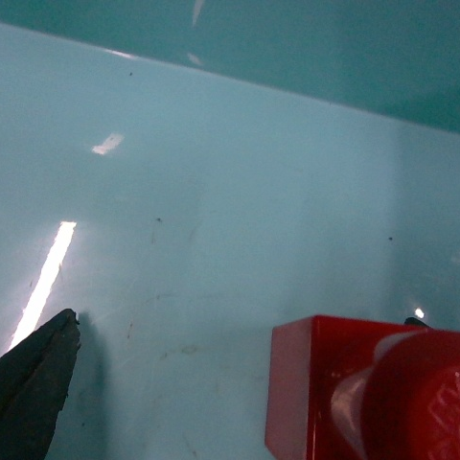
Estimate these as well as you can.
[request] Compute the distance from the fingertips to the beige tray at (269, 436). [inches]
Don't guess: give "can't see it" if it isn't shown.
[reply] can't see it
